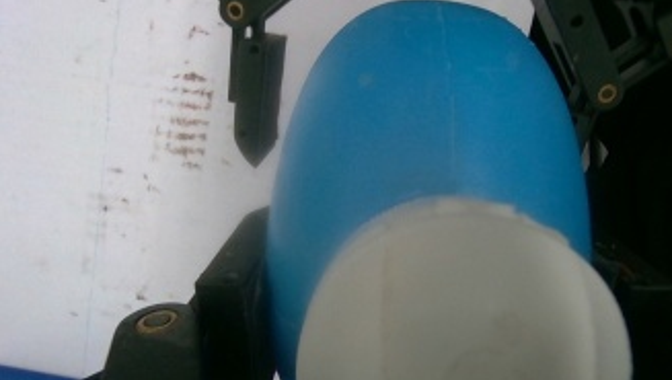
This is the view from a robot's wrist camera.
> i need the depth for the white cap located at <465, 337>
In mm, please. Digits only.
49
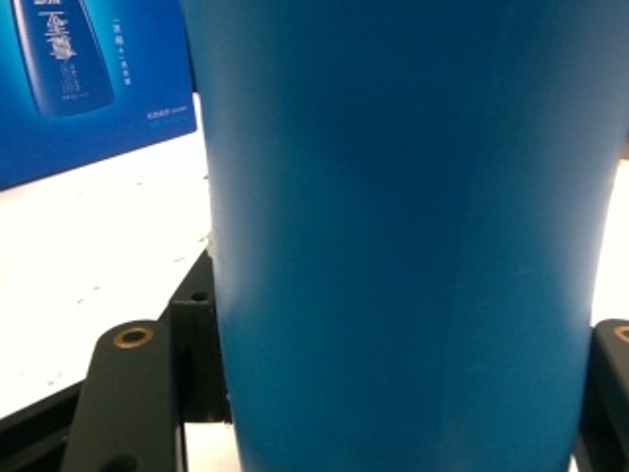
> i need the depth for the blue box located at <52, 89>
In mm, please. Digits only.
345
